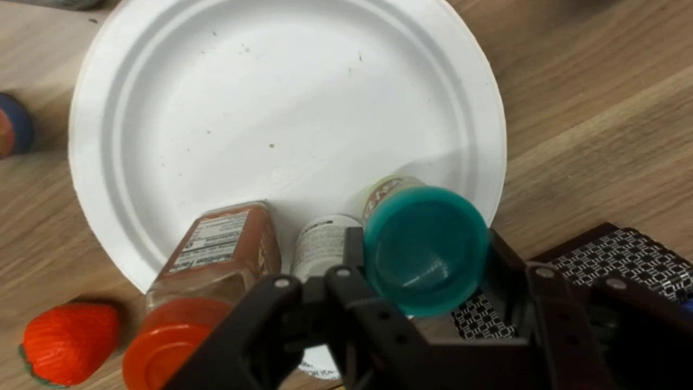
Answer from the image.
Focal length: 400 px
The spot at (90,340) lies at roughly 223 mm from the camera.
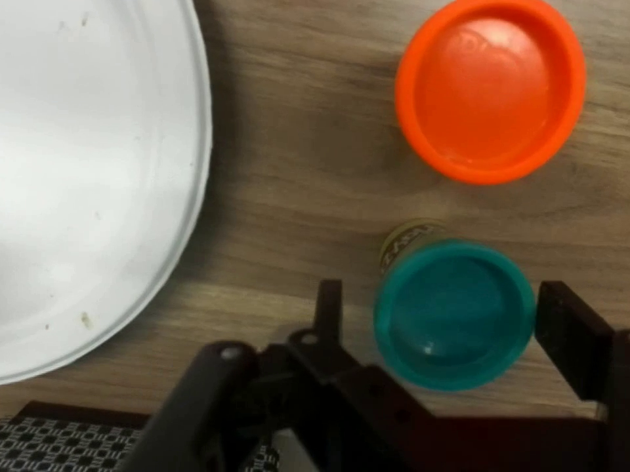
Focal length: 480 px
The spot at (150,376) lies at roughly 219 mm from the camera.
